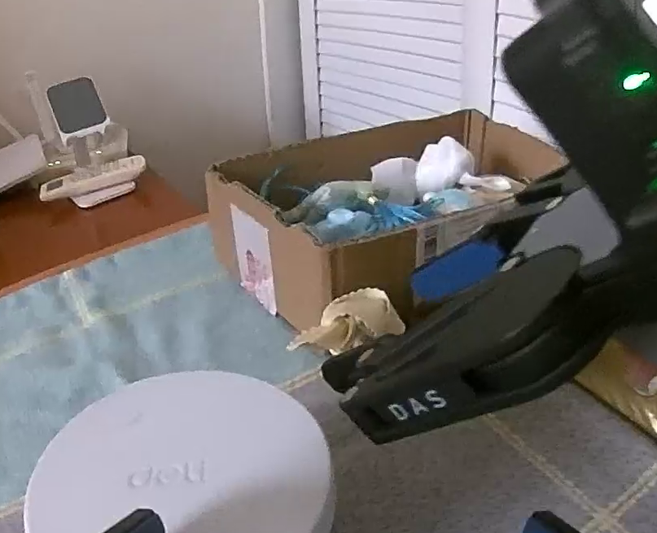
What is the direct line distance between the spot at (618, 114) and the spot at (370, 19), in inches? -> 32.2 in or so.
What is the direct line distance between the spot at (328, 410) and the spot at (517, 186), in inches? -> 8.9 in or so.
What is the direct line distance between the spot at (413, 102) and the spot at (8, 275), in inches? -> 22.3 in or so.
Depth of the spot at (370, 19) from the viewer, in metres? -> 0.852 m or so.
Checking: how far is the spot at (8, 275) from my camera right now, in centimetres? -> 56.6 cm or so.
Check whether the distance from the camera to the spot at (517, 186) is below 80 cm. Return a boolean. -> true
